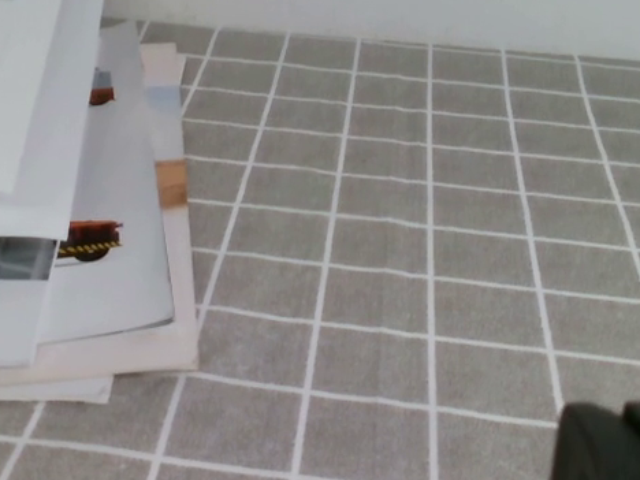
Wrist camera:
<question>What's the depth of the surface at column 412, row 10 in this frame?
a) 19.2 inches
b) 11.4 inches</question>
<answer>a</answer>
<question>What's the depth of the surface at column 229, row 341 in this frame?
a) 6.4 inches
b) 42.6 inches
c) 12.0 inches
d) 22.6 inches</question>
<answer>c</answer>
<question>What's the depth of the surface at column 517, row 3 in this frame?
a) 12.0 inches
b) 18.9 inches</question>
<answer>b</answer>
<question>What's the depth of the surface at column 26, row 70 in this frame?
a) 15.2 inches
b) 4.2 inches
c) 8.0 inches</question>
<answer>a</answer>
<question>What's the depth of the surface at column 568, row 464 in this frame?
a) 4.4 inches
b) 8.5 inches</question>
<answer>a</answer>
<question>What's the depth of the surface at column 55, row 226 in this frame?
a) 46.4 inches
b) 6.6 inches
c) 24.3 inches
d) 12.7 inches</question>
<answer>d</answer>
